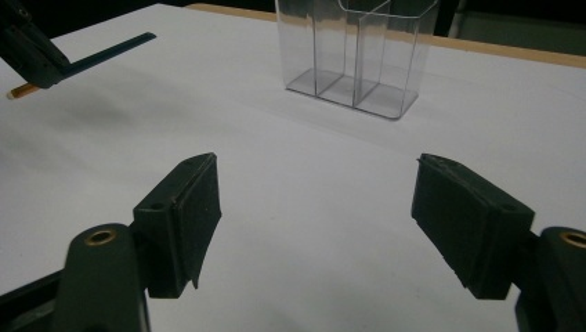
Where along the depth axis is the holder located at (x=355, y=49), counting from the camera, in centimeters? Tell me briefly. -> Along the camera's viewing axis, the holder located at (x=355, y=49) is 24.3 centimeters out.
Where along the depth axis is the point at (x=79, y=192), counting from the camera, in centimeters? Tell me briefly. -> Along the camera's viewing axis, the point at (x=79, y=192) is 22.5 centimeters out.
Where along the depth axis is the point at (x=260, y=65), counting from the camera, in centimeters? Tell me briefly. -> Along the camera's viewing axis, the point at (x=260, y=65) is 37.3 centimeters out.
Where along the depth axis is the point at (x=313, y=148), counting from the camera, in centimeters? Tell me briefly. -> Along the camera's viewing axis, the point at (x=313, y=148) is 24.7 centimeters out.
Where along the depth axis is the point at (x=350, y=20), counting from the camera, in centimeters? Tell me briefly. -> Along the camera's viewing axis, the point at (x=350, y=20) is 23.1 centimeters out.
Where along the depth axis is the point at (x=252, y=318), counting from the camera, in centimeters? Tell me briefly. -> Along the camera's viewing axis, the point at (x=252, y=318) is 15.1 centimeters out.
